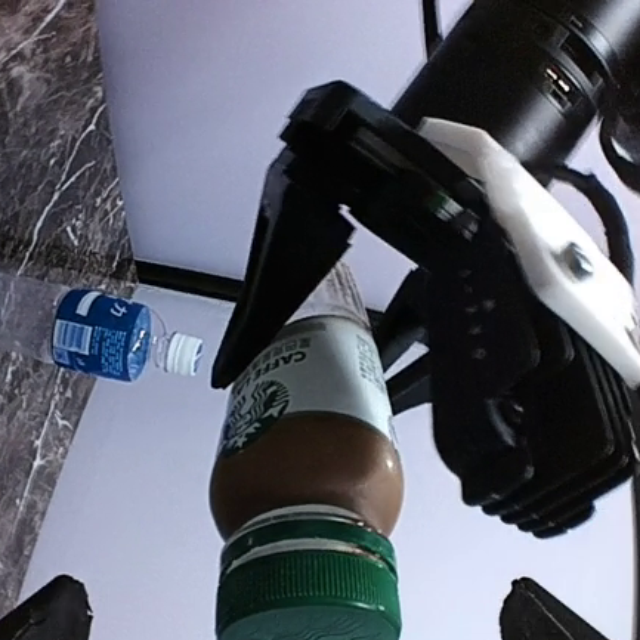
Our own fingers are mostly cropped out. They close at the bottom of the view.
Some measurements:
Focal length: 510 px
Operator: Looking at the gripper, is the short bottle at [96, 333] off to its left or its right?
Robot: Left
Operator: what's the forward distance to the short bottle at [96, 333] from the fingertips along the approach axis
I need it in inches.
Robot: 10.5 in
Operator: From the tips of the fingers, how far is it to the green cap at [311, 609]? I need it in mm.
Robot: 6 mm
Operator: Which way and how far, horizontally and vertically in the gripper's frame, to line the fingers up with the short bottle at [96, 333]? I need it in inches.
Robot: 5.7 in left; 2.0 in down
